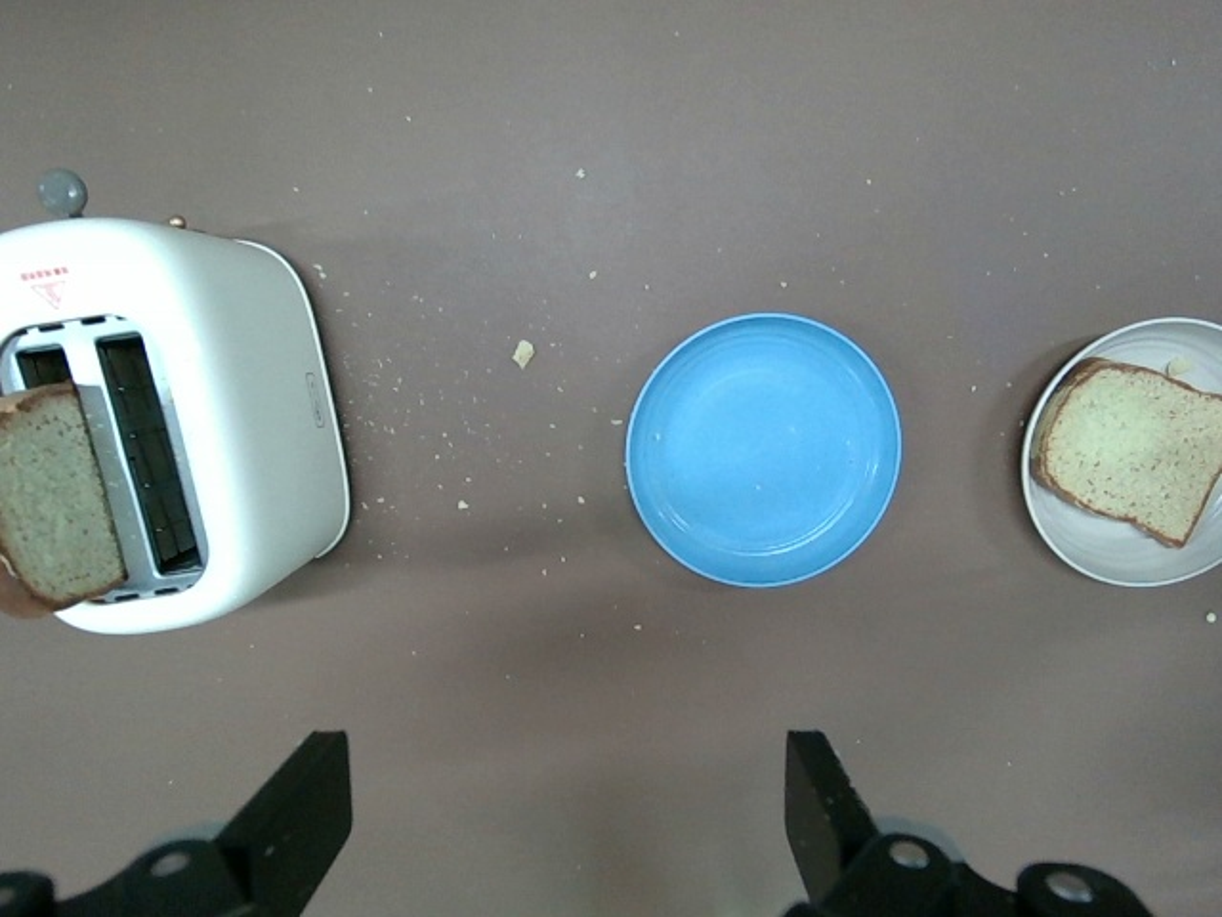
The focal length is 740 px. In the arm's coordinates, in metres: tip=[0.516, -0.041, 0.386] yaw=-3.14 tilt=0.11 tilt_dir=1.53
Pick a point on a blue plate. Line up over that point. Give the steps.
Blue plate: at (766, 421)
Spot straight below the gripper: (605, 445)
Error right in the image ~ 0.119 m
Error up in the image ~ 0.016 m
Image right, in the arm's axes = (cos(yaw), sin(yaw)) = (cos(-3.14), sin(-3.14)) = (-1.000, -0.002)
Image up, in the arm's axes = (-sin(yaw), cos(yaw)) = (0.002, -1.000)
Move = error right * image right + error up * image up = 0.119 * (-1.000, -0.002) + 0.016 * (0.002, -1.000) = (-0.119, -0.016) m
Target = tip + move = (0.516, -0.041) + (-0.119, -0.016) = (0.397, -0.057) m
Length of the move = sqrt((-0.119)**2 + (-0.016)**2) = 0.120 m
Lined up before moving (within 0.02 m)? 0.120 >= 0.02, so no
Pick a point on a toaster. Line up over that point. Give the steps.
Toaster: at (180, 329)
Spot straight below the gripper: (605, 445)
Error right in the image ~ -0.214 m
Error up in the image ~ 0.092 m
Image right, in the arm's axes = (cos(yaw), sin(yaw)) = (cos(-3.14), sin(-3.14)) = (-1.000, -0.002)
Image up, in the arm's axes = (-sin(yaw), cos(yaw)) = (0.002, -1.000)
Move = error right * image right + error up * image up = -0.214 * (-1.000, -0.002) + 0.092 * (0.002, -1.000) = (0.214, -0.092) m
Target = tip + move = (0.516, -0.041) + (0.214, -0.092) = (0.730, -0.133) m
Length of the move = sqrt(0.214**2 + (-0.092)**2) = 0.233 m
Lined up before moving (within 0.02 m)? 0.233 >= 0.02, so no
